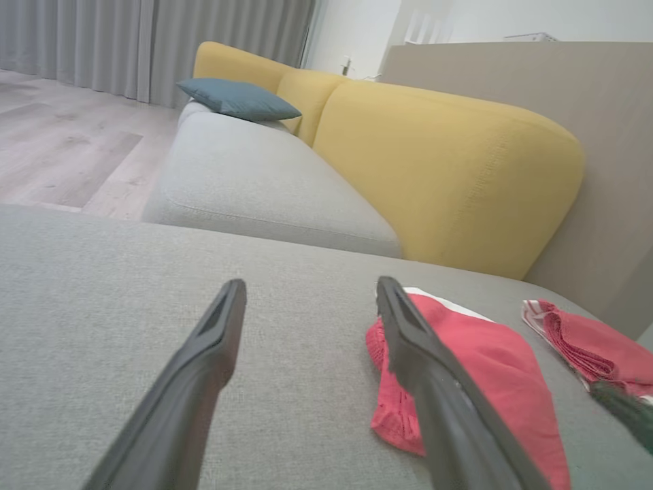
Input: closer to camera: the yellow backrest at column 451, row 156 or the blue pillow at column 238, row 98?
Output: the yellow backrest
Input: Estimate the distance from the camera to the paler grey seat at column 254, row 184. [cm]
Output: 71.9 centimeters
Input: What is the Euclidean distance between pixel column 77, row 254 and the paler grey seat at column 254, row 184, in cm?
Output: 44.1 centimeters
Input: Pixel column 146, row 135 or pixel column 486, row 187, which one's closer?
Output: pixel column 486, row 187
Input: Please tell me the depth of pixel column 79, row 148 as seen from the camera. [cm]
Output: 159.4 centimeters
